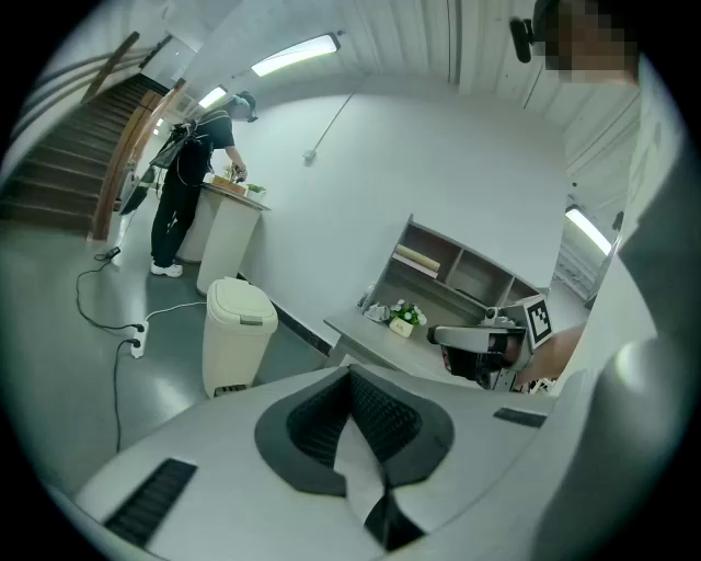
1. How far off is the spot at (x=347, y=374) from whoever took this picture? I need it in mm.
100 millimetres.
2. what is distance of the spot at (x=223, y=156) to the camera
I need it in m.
1.760 metres.
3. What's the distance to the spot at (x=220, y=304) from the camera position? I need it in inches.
15.8 inches.
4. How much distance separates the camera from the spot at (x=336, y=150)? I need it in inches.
44.2 inches.
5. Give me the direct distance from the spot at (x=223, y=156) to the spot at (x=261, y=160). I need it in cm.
115.9 centimetres.
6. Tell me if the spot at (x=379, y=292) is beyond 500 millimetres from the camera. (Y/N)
Y.
